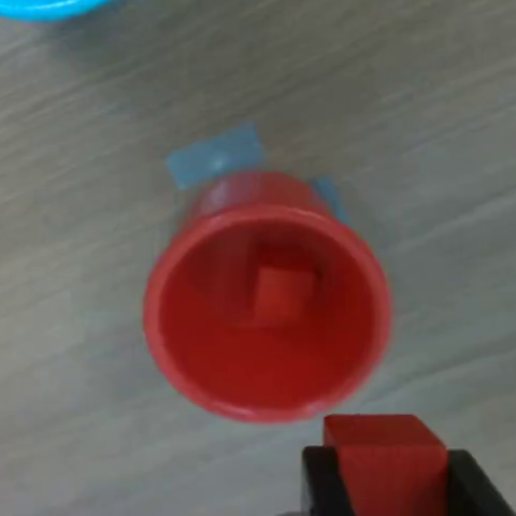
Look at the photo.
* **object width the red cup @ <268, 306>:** 94 mm
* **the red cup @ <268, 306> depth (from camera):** 305 mm
